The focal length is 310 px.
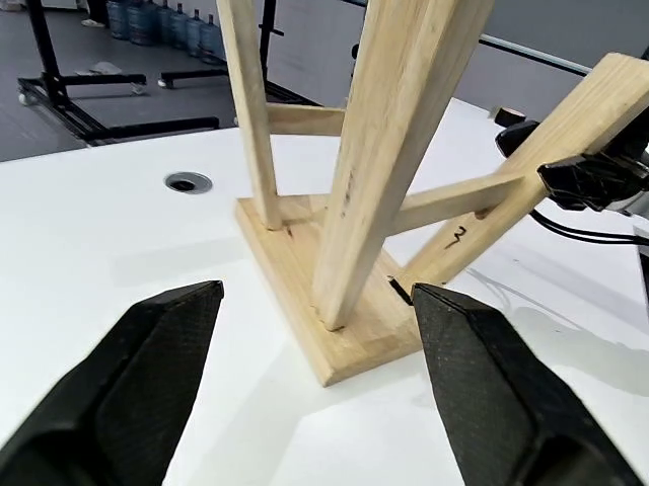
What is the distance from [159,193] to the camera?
0.373 meters

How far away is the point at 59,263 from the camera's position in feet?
0.884

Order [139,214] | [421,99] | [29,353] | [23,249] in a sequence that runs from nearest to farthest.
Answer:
1. [421,99]
2. [29,353]
3. [23,249]
4. [139,214]

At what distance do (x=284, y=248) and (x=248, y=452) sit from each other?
0.549 ft

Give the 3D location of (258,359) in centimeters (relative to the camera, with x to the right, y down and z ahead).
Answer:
(-5.2, 7.4, 24.0)

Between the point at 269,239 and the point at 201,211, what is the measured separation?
121mm

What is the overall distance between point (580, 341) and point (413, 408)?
0.241 meters

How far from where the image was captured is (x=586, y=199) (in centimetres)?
19.6

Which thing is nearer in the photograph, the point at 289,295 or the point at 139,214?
the point at 289,295

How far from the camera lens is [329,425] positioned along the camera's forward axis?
217mm

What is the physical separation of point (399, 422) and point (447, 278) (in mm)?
120

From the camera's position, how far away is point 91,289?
259 millimetres

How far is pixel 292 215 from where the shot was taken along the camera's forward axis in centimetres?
34.1

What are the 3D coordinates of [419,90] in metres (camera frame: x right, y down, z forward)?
(0.035, -0.065, 0.115)

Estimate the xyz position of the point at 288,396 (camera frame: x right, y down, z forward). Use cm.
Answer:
(-2.6, 9.6, 22.5)

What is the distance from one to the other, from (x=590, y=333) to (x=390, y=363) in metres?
0.267

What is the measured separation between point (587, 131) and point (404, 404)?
22.5 centimetres

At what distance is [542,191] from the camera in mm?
210

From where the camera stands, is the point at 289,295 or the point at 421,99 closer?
the point at 421,99

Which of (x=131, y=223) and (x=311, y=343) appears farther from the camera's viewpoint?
(x=131, y=223)

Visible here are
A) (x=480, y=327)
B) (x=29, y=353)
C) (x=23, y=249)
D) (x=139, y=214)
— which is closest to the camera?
(x=480, y=327)

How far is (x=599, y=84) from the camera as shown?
19.4 centimetres

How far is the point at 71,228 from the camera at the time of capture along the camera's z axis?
0.303 m
